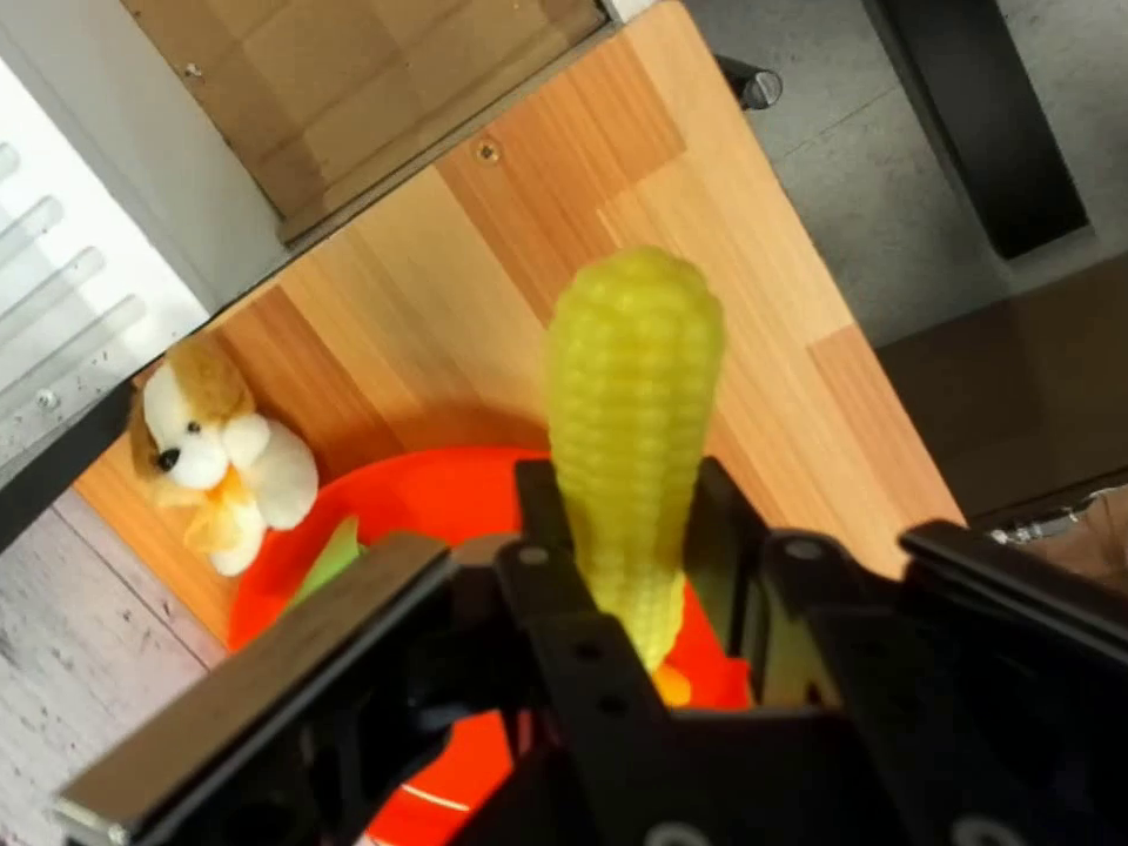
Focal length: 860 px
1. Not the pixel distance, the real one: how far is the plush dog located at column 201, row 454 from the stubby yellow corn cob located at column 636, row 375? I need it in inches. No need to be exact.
6
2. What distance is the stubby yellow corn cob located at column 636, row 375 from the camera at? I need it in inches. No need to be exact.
5
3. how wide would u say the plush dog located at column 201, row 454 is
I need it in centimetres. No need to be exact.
4
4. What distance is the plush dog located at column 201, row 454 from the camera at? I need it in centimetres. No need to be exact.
25
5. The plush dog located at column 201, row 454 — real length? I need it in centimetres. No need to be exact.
6
